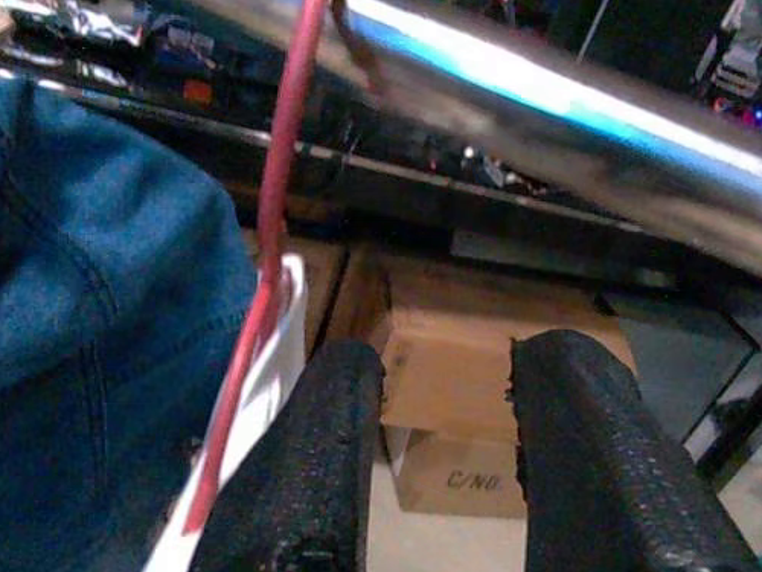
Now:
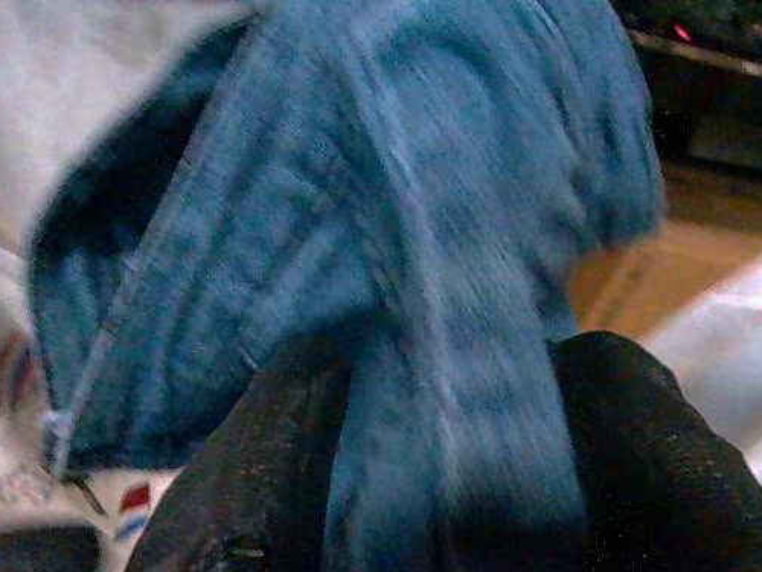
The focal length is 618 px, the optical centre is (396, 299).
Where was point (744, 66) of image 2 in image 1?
[427, 177]
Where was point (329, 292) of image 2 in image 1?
out of view
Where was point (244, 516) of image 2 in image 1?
on the gripper
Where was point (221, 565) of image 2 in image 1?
on the gripper
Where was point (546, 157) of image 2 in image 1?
out of view
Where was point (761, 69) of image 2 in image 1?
[442, 180]
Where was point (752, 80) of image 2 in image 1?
[436, 188]
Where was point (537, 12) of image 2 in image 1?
out of view
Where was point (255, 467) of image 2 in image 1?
on the gripper
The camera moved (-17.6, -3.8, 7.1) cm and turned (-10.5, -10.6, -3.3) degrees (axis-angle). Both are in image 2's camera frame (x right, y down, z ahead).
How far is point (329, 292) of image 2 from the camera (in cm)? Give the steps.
Match in image 1: out of view, so can't triangulate
Depth by eye ≈ 11.6 cm
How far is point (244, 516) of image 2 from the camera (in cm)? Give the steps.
Match in image 1: it moves with the camera, so can't triangulate
Depth by eye ≈ 6.0 cm
